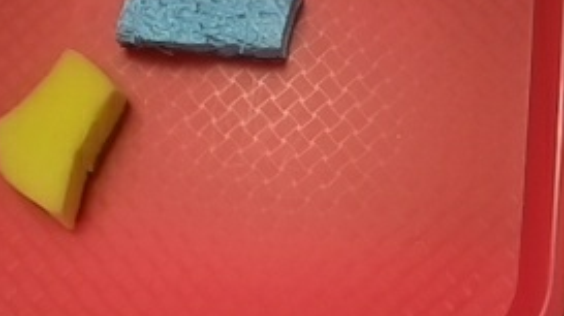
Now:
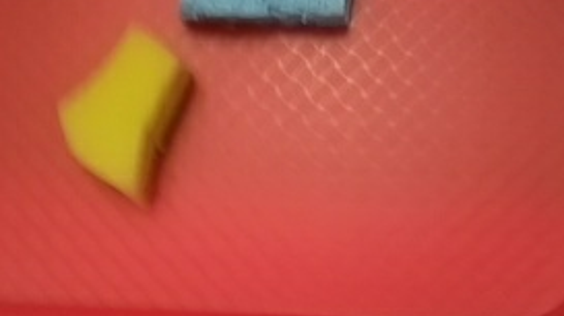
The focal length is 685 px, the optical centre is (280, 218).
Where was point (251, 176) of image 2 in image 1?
[181, 203]
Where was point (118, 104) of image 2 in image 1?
[51, 124]
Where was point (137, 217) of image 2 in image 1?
[64, 239]
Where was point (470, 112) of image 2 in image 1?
[401, 149]
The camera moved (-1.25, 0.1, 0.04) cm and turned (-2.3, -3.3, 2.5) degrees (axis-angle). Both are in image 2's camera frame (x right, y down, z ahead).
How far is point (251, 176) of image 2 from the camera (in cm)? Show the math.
In image 1: (181, 203)
Lens distortion: small
Without the rotation = (181, 203) rotated by (2.3, 3.3, -2.5) degrees = (220, 179)
Shift in x = 220 - 251 = -31 px
Pixels from centre = 220 - 280 = -60 px
Depth = (focal length * move right - pixels from centre * move ahead) / shift = (685 * (-1.25) - (-60) * 0.04) / (-31) = (-856.25 - (-2.4)) / (-31) = -853.85 / (-31) = 27.5 cm
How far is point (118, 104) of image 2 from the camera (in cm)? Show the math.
In image 1: (51, 124)
Lens distortion: small
Without the rotation = (51, 124) rotated by (2.3, 3.3, -2.5) degrees = (88, 107)
Shift in x = 88 - 118 = -30 px
Pixels from centre = 88 - 280 = -192 px
Depth = (focal length * move right - pixels from centre * move ahead) / shift = (685 * (-1.25) - (-192) * 0.04) / (-30) = (-856.25 - (-7.68)) / (-30) = -848.57 / (-30) = 28.3 cm
